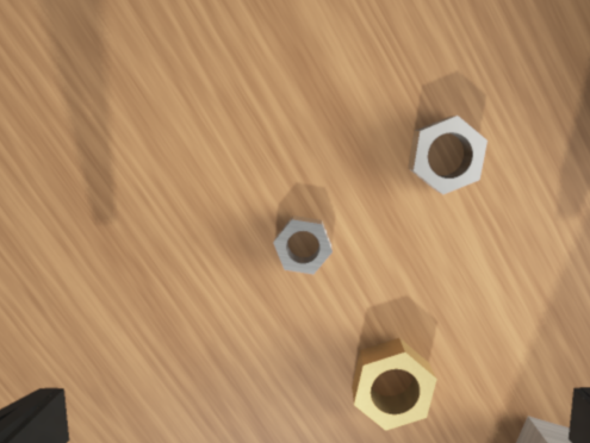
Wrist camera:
the nut at (401, 403) depth estimate (m) = 0.144
the spot at pixel (315, 216) distance from the nut at (401, 403) (m) = 0.055
direct distance the spot at pixel (550, 186)–the spot at pixel (514, 345) (m) = 0.044
depth at the spot at pixel (498, 278) (m) = 0.142
the spot at pixel (315, 216) depth value (m) = 0.141
